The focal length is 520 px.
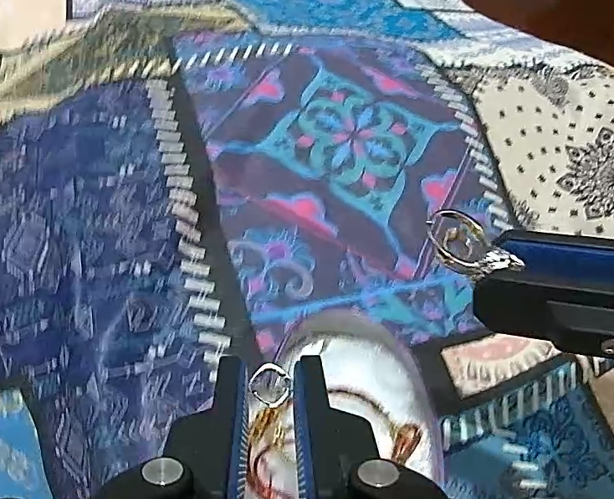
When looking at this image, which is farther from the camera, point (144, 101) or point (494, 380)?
point (144, 101)

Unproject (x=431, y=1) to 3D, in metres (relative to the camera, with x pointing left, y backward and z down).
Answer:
(-0.170, -0.617, -0.329)

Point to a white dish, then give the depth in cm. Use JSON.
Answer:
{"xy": [381, 375], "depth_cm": 20.1}

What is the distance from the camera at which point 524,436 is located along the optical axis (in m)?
0.23

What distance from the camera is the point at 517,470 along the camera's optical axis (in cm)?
21.2

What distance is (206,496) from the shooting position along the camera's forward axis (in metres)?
0.08

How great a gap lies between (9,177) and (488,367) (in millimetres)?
291

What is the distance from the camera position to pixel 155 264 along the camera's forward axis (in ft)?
0.81

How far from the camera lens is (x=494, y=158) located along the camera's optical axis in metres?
0.34

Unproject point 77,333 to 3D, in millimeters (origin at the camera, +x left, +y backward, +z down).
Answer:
(107, -222, 40)

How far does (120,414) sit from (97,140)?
16.0cm

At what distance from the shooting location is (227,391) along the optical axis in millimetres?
106

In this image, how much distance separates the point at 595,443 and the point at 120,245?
26.9 centimetres

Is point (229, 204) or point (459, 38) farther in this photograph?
point (459, 38)

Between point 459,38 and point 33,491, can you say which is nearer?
point 33,491

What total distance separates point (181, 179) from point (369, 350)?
13.9 centimetres

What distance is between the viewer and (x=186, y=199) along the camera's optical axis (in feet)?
0.87

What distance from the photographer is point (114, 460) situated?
201 millimetres
